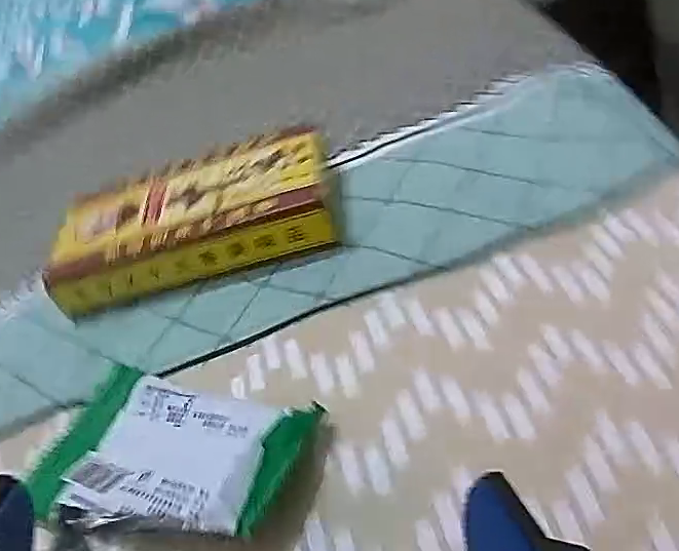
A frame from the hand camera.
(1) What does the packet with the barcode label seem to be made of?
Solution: Thin plastic film
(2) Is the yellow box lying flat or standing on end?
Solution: Lying flat
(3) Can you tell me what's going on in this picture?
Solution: A yellow box with dark red edges and a green-and-white packet lie on patterned fabric, with the tips of a blue gripper at the bottom edge.
(4) Quick one: depth of point (97, 284), in inches? Leave out the unit.
Solution: 10
(5) Judging from the image, how far is point (151, 157) from point (313, 396), in inches? Leave out the unit.
Solution: 8
(6) is the green-and-white wrapper near (187, 447) behind point (151, 157) depth-wise
Reply YES or NO.
Solution: NO
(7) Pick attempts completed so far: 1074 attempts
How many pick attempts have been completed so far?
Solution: 1074 attempts
